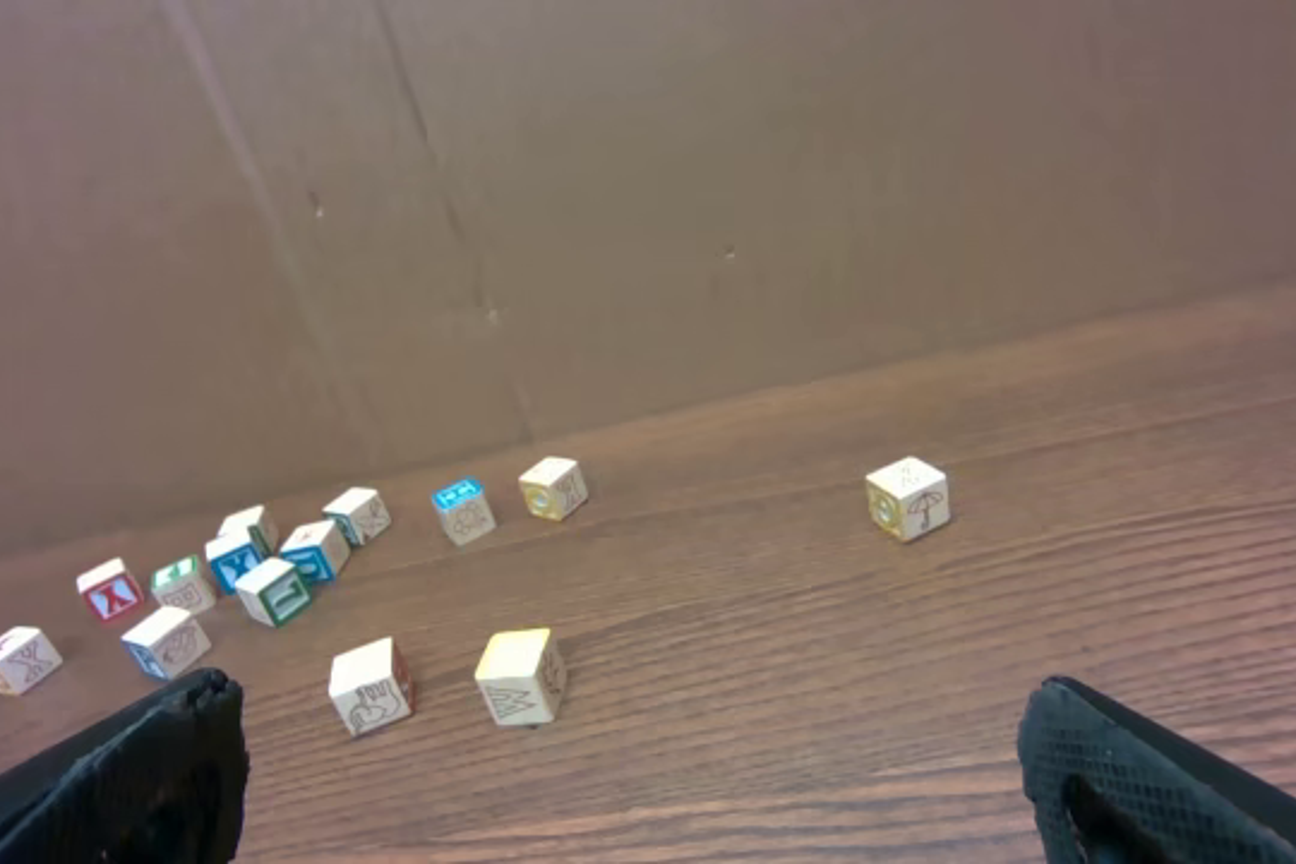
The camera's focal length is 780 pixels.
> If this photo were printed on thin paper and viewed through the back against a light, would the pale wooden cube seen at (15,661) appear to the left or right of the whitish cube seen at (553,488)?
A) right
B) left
A)
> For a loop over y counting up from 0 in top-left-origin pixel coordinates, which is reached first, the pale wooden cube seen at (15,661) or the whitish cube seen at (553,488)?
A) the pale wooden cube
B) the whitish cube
B)
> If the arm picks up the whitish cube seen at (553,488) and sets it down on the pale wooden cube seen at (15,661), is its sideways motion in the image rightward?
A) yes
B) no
B)
